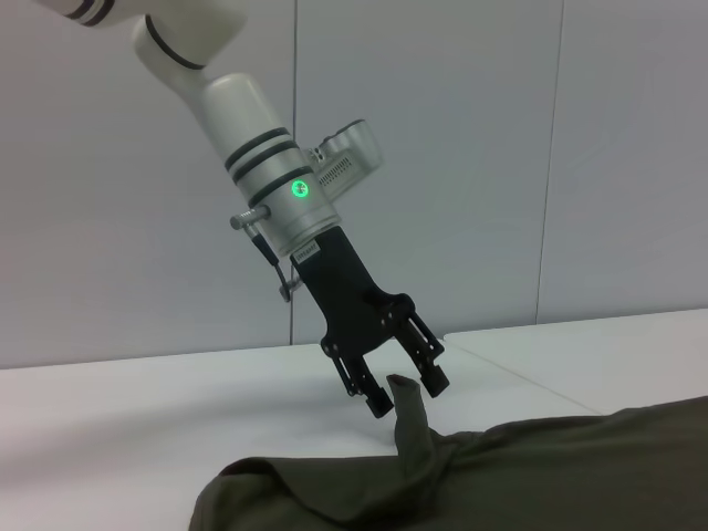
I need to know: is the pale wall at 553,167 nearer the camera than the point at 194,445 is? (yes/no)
no

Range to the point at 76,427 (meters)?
~0.580 meters

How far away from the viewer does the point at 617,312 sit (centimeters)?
~109.8 centimeters

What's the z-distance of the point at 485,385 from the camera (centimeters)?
~72.5 centimeters

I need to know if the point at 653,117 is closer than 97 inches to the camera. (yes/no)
yes

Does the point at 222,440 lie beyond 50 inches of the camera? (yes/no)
no

